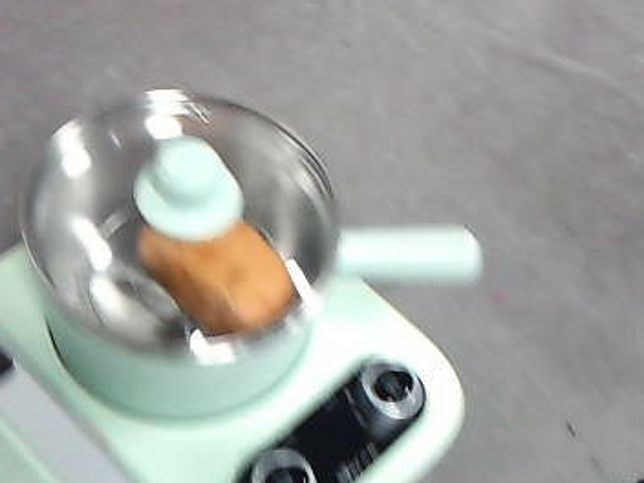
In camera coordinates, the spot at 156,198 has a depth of 15.5 in.
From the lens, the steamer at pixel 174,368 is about 15.0 in away.
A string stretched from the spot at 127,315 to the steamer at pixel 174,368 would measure 2.2 in.
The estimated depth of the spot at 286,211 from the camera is 17.5 in.
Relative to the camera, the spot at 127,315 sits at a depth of 16.6 in.
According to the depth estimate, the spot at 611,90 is 28.6 in from the camera.
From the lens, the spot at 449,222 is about 24.6 in away.
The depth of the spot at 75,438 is 14.4 in.
